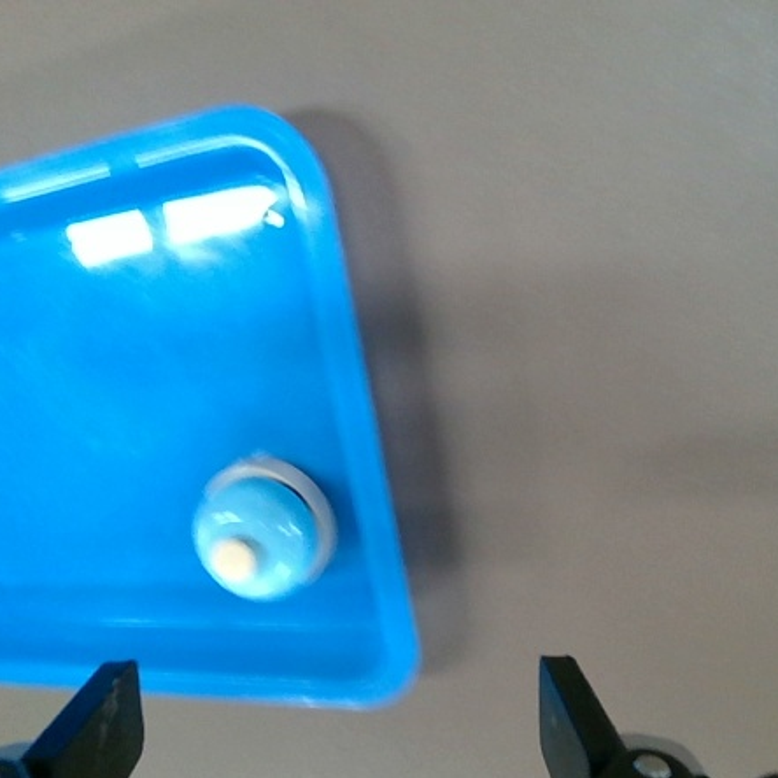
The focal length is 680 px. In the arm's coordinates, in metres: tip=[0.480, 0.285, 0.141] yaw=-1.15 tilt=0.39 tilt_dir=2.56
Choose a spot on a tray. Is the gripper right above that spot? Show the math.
Tray: at (365, 438)
Spot straight below the gripper: (463, 461)
Offset right in the picture ~ -0.033 m
Offset up in the picture ~ 0.018 m
Picture right, in the arm's axes = (cos(yaw), sin(yaw)) = (cos(-1.15), sin(-1.15)) = (0.408, -0.913)
Picture up, in the arm's axes = (-sin(yaw), cos(yaw)) = (0.913, 0.408)
Move = offset right * picture right + offset up * picture up = -0.033 * (0.408, -0.913) + 0.018 * (0.913, 0.408) = (0.003, 0.037) m
Target = tip + move = (0.480, 0.285) + (0.003, 0.037) = (0.483, 0.322) m
Length of the move = sqrt(0.003**2 + 0.037**2) = 0.037 m
Lined up (within 0.02 m)? 0.037 >= 0.02, so no
